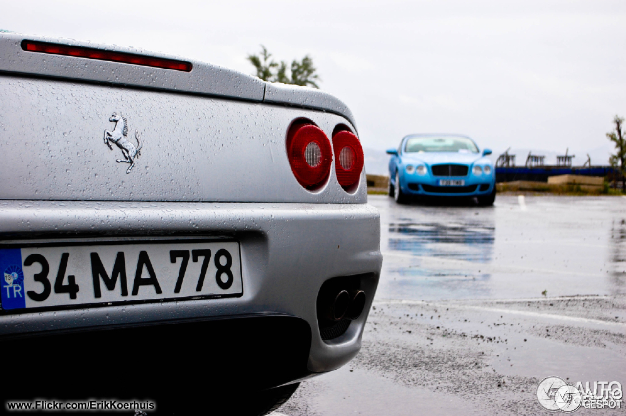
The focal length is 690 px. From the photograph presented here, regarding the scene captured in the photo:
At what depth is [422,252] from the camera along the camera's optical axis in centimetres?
736

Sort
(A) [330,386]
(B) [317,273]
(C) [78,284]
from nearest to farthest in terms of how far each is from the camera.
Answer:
(C) [78,284] → (B) [317,273] → (A) [330,386]

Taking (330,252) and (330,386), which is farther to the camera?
(330,386)

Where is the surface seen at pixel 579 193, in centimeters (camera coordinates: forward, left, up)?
(2025, -782, 44)

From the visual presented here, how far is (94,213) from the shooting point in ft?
5.79

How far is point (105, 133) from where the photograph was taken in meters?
1.83

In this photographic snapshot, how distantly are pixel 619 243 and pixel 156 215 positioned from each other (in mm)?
7602

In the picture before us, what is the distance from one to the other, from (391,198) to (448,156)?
2635 mm

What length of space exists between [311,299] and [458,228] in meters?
7.88

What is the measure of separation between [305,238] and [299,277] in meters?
0.12

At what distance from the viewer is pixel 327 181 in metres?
2.30

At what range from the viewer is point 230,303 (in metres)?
1.97

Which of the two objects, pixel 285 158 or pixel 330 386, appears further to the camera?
pixel 330 386

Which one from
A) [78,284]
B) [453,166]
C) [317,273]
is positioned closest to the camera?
[78,284]

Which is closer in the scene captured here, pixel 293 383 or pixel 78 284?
pixel 78 284

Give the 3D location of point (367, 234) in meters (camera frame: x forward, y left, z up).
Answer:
(2.36, -0.19, -0.09)

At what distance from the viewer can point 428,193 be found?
13.6 m

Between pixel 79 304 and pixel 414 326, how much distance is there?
2.63 meters

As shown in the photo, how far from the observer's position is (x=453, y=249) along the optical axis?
24.9 ft

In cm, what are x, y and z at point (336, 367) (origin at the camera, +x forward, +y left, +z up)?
(235, -8, -54)

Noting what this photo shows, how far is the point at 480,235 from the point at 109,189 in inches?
302

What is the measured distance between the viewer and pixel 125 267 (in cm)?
181

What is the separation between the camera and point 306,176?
2244 millimetres
